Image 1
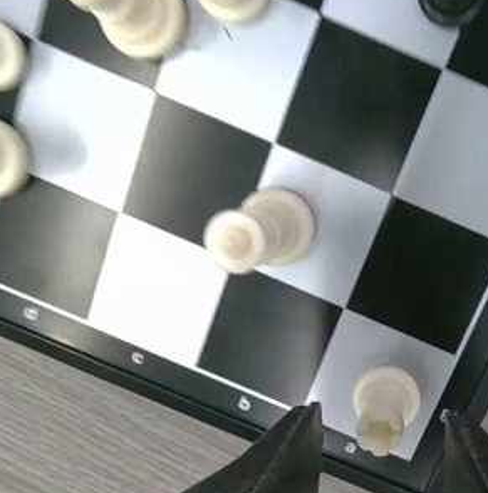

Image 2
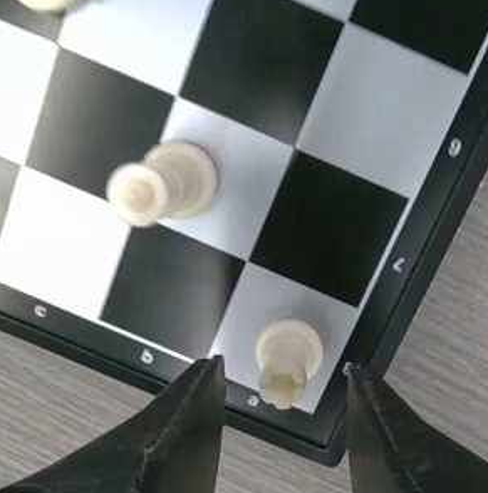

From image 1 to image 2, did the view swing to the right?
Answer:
yes
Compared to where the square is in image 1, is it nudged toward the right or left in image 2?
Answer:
left
